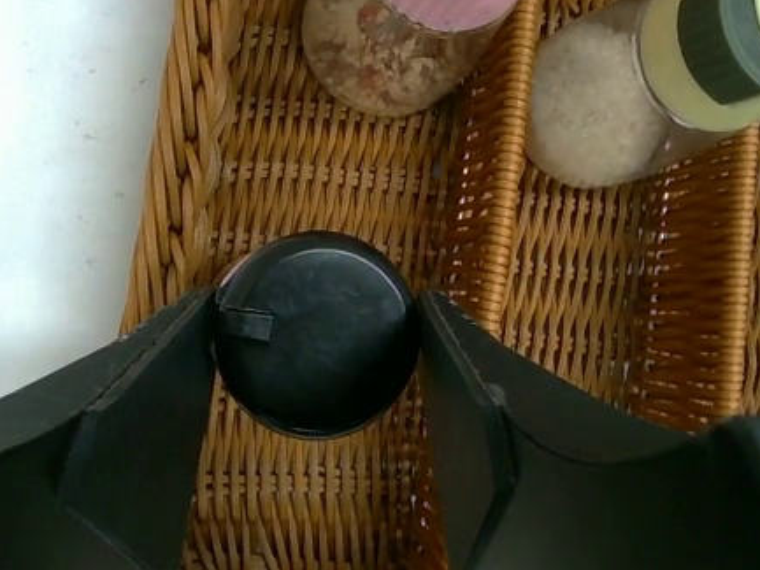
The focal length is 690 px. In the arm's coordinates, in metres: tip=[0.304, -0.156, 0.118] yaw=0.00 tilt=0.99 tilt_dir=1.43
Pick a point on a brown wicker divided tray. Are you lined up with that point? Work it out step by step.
Brown wicker divided tray: pixel (706, 292)
Going straight down, the gripper lands at: (314, 306)
Gap right in the image ≈ 0.148 m
Gap up in the image ≈ 0.003 m
Image right, in the arm's axes = (cos(yaw), sin(yaw)) = (cos(0.00), sin(0.00)) = (1.000, 0.000)
Image up, in the arm's axes = (-sin(yaw), cos(yaw)) = (0.000, 1.000)
Move = gap right × image right + gap up × image up = 0.148 × (1.000, 0.000) + 0.003 × (0.000, 1.000) = (0.148, 0.003) m
New position = tip + move = (0.304, -0.156) + (0.148, 0.003) = (0.452, -0.153) m
Length of the move = √(0.148² + 0.003²) = 0.148 m
Lined up (within 0.02 m)? 0.148 ≥ 0.02, so no
